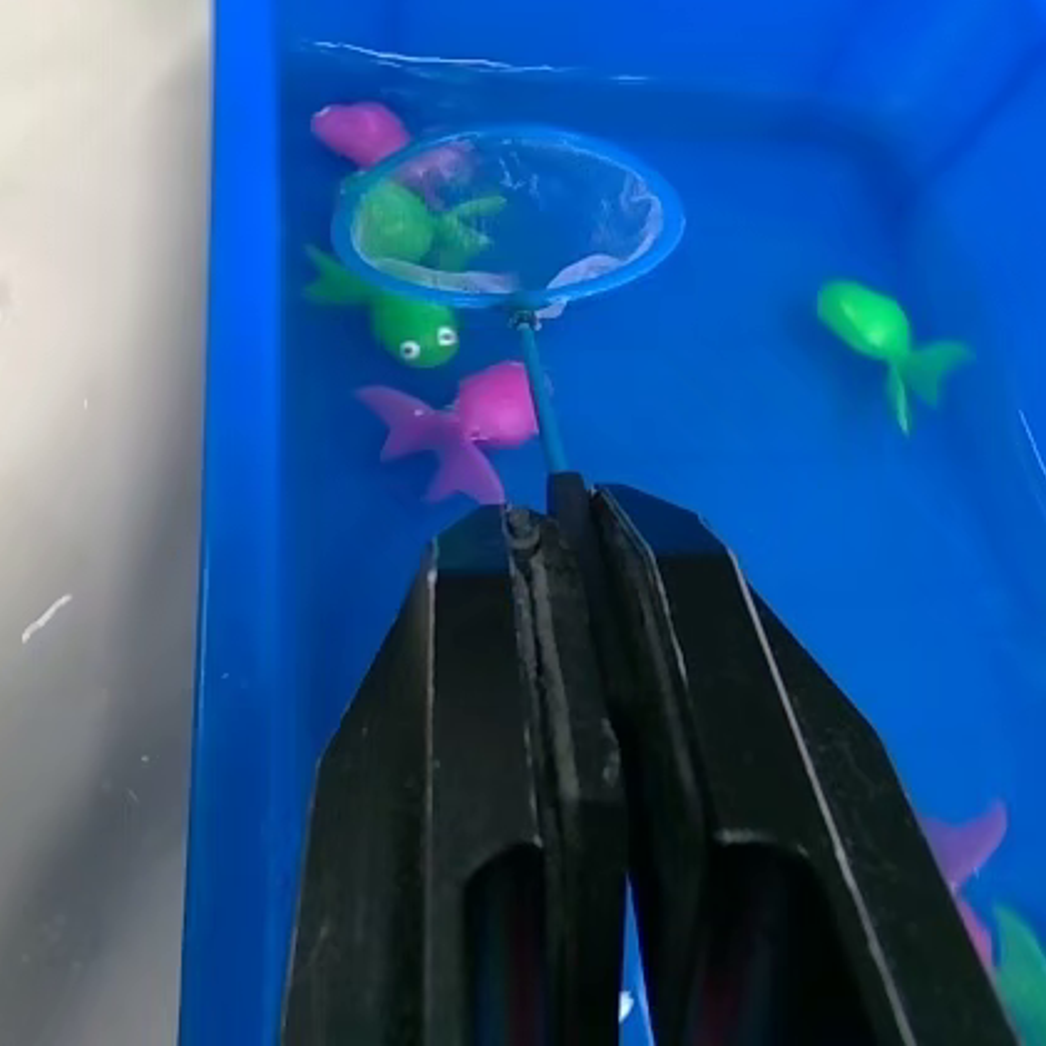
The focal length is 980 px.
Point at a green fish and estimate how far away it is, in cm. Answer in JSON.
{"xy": [865, 319], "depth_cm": 22.1}
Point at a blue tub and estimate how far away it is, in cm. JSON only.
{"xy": [878, 90], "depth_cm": 25.2}
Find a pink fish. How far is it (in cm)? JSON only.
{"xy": [490, 413], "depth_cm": 19.6}
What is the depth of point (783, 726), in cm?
6.2
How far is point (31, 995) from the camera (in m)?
0.148
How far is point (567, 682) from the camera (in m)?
0.066
